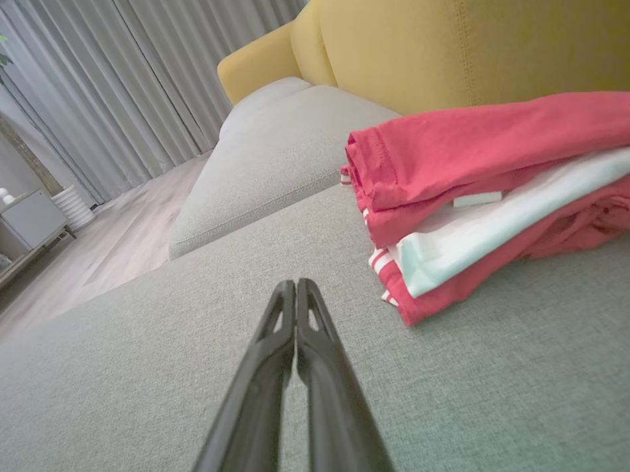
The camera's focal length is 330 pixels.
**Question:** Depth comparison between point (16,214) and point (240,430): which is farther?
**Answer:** Point (16,214) is further.

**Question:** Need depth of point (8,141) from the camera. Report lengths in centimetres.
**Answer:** Close to 263.9 cm.

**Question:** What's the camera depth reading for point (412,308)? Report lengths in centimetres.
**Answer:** Maybe 18.2 cm.

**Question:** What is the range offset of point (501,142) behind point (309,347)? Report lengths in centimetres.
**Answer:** 12.4 cm behind.

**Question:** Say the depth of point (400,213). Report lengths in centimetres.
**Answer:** Its depth is about 19.7 cm.

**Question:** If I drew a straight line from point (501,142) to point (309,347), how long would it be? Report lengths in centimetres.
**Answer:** Around 18.3 cm.

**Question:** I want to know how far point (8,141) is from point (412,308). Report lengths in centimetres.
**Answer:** That's roughly 373.8 cm.

